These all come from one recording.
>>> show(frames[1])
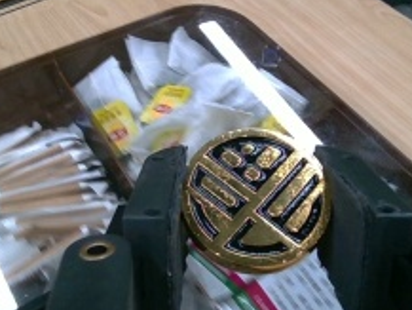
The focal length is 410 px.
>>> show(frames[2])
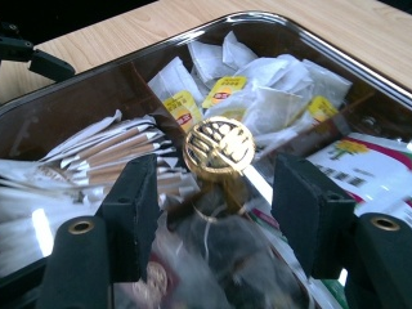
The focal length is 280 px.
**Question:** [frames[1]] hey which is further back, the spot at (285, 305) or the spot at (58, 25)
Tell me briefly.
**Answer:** the spot at (58, 25)

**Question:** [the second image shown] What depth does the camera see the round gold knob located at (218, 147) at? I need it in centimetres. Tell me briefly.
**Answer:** Roughly 12.6 centimetres.

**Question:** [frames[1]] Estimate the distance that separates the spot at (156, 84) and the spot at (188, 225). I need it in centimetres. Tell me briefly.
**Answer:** Somewhere around 19.4 centimetres.

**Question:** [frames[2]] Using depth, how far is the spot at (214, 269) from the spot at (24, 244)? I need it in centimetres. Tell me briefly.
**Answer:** Straight line: 9.5 centimetres.

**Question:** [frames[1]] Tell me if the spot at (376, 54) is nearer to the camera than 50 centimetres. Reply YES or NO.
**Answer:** YES

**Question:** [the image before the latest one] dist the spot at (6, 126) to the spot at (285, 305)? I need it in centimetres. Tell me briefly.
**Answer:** approx 20.0 centimetres

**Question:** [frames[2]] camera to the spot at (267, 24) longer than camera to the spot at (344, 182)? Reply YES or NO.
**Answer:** YES

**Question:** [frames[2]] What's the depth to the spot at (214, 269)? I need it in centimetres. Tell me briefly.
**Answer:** Roughly 12.0 centimetres from the viewpoint.

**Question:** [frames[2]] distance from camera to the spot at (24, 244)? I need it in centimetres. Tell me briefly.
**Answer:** Around 13.4 centimetres.

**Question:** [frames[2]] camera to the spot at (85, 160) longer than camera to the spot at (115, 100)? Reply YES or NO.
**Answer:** NO

